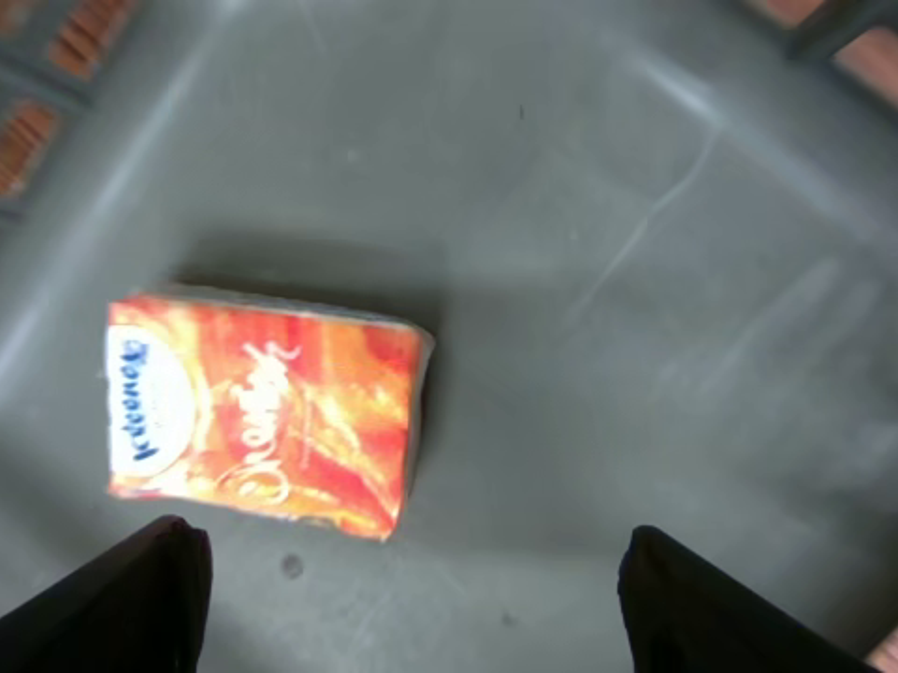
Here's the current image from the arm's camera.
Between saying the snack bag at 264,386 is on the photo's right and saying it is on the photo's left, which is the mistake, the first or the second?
The first
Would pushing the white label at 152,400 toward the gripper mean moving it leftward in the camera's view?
No
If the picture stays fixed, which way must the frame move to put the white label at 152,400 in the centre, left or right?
Left
